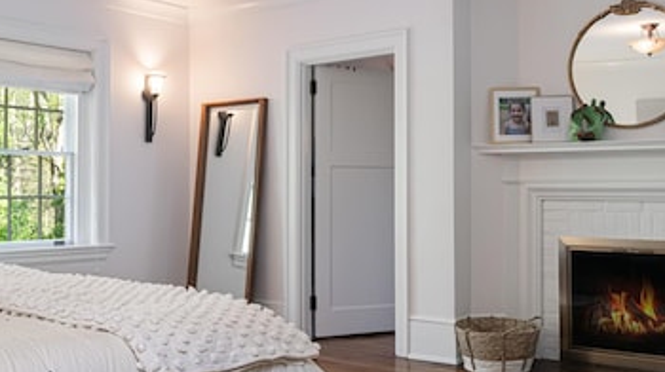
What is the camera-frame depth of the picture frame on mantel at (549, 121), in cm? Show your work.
Edge pixels: (552, 95), (552, 142)
Physical size across the view ≈ 29.0 cm
Size in the image = 142 - 95 = 47 px
Focal length ≈ 840 px
Depth = focal length × physical size / size in the image = 840 × 29.0 / 47 = 518.3 cm
